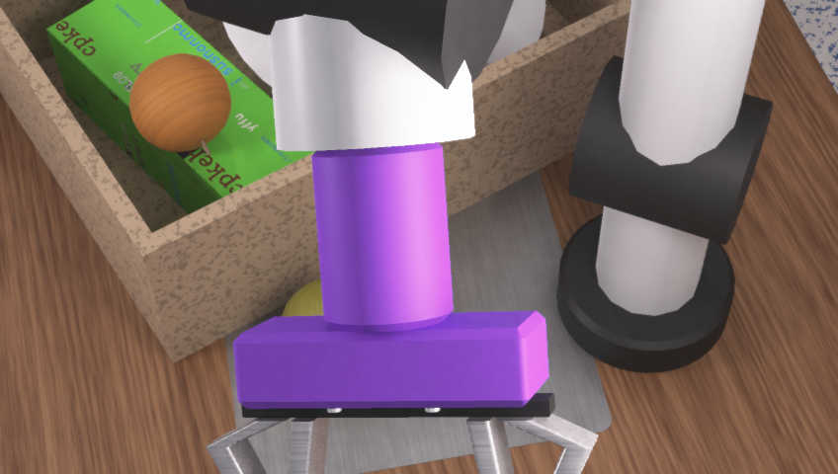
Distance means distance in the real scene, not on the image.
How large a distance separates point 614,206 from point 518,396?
390 millimetres

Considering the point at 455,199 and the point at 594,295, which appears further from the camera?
the point at 455,199

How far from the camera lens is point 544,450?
0.925 m

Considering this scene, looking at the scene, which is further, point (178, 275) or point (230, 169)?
point (230, 169)

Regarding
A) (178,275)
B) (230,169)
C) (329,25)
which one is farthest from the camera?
(230,169)

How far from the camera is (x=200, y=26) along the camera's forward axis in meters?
1.138

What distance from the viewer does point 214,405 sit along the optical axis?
948 millimetres

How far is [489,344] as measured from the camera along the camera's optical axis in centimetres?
47.9

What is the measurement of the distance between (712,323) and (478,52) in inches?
18.99

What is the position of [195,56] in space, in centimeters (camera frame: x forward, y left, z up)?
(94.5, 14.1, 11.4)

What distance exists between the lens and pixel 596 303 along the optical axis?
0.946 meters

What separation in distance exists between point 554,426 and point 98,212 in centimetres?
52.4

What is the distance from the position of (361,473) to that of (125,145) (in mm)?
302

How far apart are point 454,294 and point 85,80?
0.974 feet

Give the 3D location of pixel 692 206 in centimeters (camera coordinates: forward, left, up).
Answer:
(82.4, -15.0, 1.7)

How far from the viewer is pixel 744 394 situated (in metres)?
0.946

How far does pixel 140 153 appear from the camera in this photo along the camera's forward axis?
40.81 inches

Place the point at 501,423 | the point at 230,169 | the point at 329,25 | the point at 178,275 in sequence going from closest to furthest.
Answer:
the point at 329,25, the point at 501,423, the point at 178,275, the point at 230,169

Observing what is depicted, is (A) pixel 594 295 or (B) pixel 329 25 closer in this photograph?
(B) pixel 329 25

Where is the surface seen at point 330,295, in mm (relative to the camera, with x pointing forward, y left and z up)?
(493, 29, -19)

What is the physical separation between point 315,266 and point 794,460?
1.069ft

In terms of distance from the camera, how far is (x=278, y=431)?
936mm

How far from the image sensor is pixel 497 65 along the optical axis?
95.2cm
